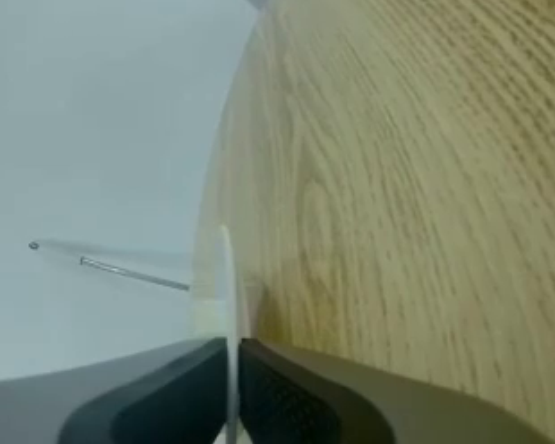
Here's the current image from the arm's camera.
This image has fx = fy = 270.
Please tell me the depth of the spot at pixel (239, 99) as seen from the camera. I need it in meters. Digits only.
0.354

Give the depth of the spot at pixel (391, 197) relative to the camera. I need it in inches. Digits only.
3.9

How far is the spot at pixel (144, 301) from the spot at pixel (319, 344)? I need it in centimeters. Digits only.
82.2

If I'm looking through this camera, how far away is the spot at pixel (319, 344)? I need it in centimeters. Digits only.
11.9

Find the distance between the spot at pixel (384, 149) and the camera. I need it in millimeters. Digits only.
104

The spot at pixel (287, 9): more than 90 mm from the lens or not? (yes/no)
yes

